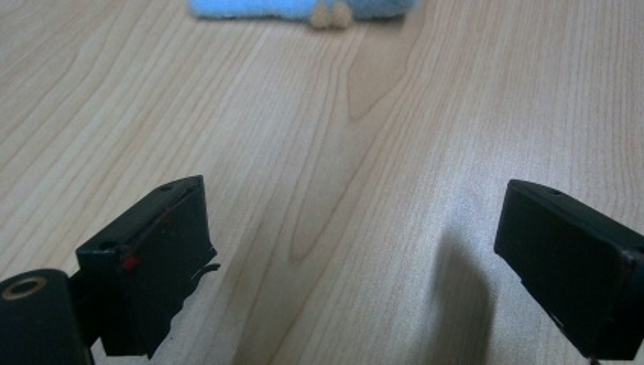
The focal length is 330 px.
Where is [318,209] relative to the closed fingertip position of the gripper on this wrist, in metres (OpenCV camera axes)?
(-0.011, 0.003, 0.002)

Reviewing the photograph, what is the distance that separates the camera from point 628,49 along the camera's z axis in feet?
0.46

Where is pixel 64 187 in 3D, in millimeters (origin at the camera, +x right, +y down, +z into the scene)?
(-95, 2, 121)

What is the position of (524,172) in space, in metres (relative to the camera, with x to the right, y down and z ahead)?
(0.074, -0.003, 0.118)

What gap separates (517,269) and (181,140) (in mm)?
120

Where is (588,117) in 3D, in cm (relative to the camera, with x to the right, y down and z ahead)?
(10.5, -2.5, 12.7)

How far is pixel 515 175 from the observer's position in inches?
4.64

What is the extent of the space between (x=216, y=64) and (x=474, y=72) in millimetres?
111

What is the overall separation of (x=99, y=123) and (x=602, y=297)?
0.17 metres

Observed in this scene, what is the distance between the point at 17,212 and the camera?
11.7 cm

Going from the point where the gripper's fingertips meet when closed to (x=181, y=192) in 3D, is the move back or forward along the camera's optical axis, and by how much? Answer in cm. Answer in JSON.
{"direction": "back", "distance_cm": 3.2}

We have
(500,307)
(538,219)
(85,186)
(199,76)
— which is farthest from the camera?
(199,76)

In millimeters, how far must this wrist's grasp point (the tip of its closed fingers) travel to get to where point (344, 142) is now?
25

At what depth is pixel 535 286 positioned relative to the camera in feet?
0.26

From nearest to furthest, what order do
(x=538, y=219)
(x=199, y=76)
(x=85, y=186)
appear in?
(x=538, y=219), (x=85, y=186), (x=199, y=76)

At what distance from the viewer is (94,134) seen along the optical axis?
130 millimetres

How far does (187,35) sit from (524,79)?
0.15 meters

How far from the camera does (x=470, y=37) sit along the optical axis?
0.15 metres

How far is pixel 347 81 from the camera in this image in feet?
0.45

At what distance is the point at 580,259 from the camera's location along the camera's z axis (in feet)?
0.21

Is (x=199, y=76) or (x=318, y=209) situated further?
(x=199, y=76)

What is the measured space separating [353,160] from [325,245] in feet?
0.11

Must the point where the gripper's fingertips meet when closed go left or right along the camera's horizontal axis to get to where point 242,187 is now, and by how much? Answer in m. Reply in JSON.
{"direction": "left", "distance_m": 0.039}

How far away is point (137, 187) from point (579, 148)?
0.16 m

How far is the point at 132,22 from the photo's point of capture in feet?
0.51

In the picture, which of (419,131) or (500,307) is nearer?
(500,307)

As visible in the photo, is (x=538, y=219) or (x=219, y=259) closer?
(x=538, y=219)
